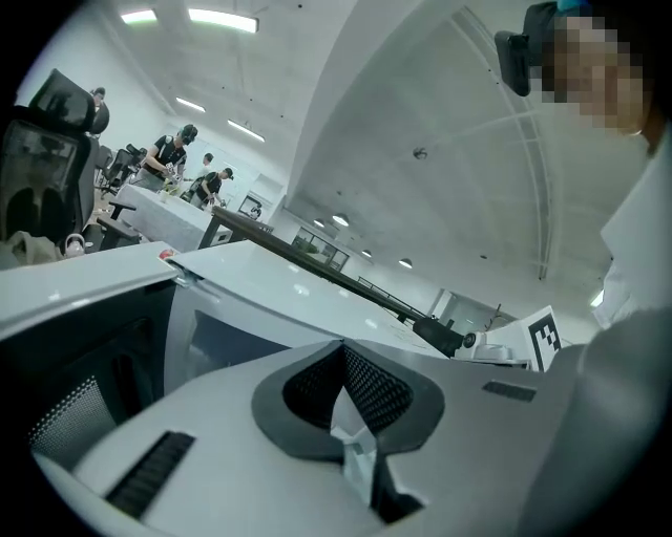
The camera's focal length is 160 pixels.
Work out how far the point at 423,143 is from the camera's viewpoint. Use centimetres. That's 166.9 cm.
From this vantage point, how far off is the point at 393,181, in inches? Approximately 105.3 in.
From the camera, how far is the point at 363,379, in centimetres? Somewhere near 8.2 cm.
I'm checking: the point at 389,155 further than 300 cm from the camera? No
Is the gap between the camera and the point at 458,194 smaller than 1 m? No
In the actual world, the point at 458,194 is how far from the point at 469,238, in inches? roughly 46.4 in
